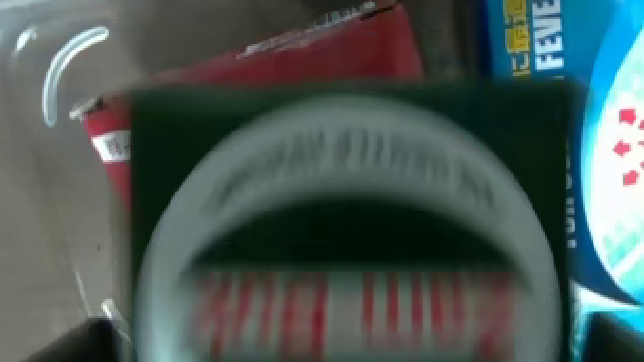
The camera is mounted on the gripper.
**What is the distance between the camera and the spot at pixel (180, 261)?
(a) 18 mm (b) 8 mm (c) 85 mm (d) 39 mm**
c

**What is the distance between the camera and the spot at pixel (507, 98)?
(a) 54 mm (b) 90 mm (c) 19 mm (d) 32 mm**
b

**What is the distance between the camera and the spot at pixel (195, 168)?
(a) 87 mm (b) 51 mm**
a

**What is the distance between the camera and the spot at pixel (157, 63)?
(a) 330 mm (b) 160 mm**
b

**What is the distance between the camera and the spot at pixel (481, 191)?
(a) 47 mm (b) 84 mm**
b

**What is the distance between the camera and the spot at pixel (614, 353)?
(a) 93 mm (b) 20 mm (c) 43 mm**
a

